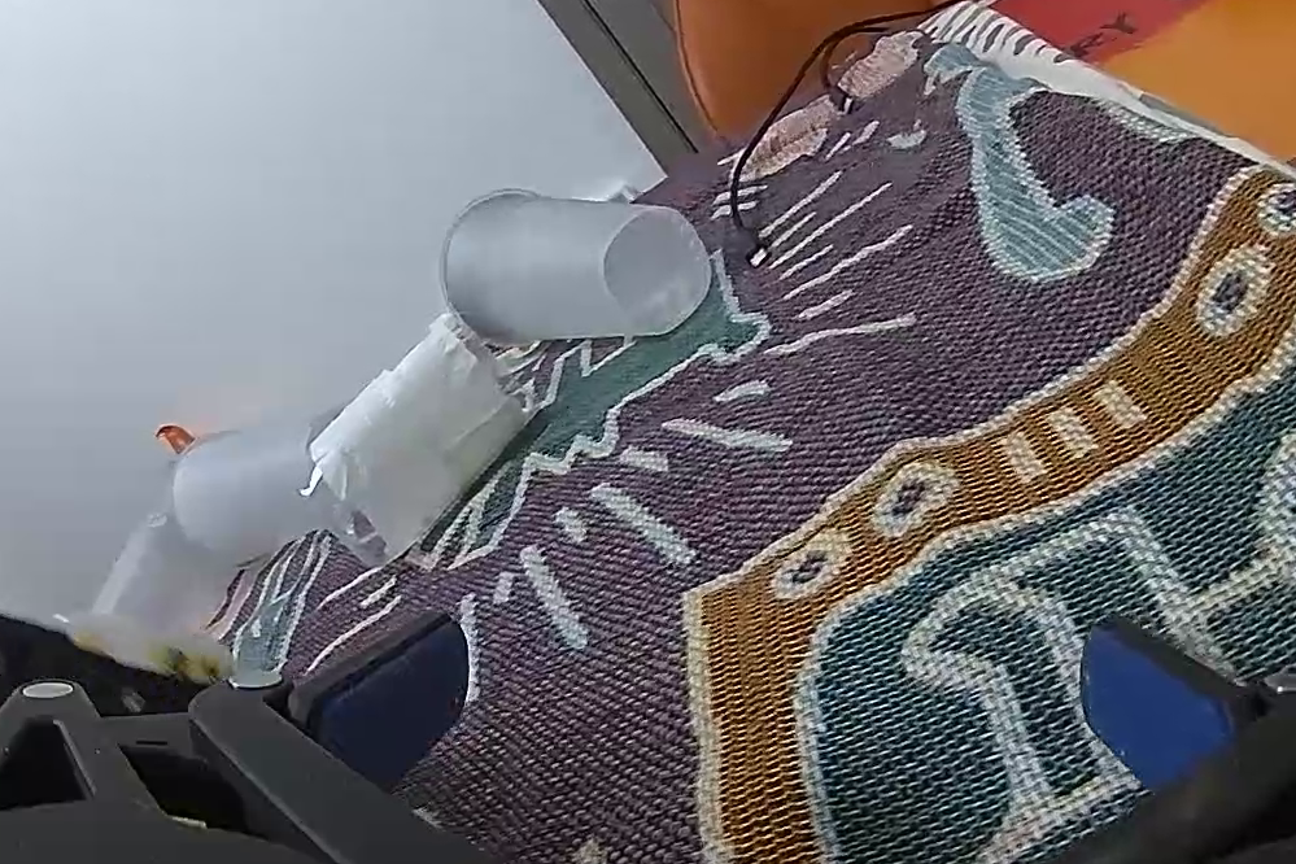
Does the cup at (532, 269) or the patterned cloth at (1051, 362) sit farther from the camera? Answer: the cup
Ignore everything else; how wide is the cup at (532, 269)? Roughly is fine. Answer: 6 centimetres
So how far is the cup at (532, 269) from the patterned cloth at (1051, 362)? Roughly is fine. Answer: 27 centimetres
